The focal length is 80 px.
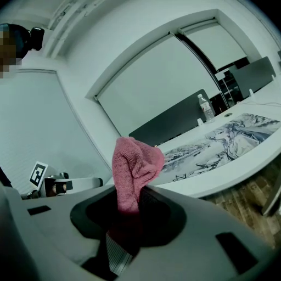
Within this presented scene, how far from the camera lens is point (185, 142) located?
21.71 inches

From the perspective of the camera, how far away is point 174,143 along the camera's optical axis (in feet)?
2.125

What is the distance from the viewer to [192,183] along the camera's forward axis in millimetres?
244

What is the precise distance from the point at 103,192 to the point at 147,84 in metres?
1.006

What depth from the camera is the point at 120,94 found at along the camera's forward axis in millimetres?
925

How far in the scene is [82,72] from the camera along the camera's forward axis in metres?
0.771

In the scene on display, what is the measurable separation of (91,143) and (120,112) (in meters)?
0.519

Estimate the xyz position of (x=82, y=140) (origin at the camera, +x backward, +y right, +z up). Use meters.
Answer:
(-0.683, -0.544, 0.004)

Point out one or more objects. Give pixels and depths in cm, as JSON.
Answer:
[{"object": "cloth", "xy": [133, 170], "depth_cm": 9.1}]

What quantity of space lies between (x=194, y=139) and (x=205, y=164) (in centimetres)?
26.8

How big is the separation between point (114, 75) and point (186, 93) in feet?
2.865

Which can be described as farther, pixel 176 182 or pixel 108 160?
pixel 108 160

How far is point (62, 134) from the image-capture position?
53.4 cm

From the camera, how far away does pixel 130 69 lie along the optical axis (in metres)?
0.797

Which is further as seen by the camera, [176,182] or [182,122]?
[182,122]

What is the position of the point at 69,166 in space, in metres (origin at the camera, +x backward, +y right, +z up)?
(-0.492, -0.538, -0.208)

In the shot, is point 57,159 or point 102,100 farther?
point 102,100

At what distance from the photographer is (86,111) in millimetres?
817
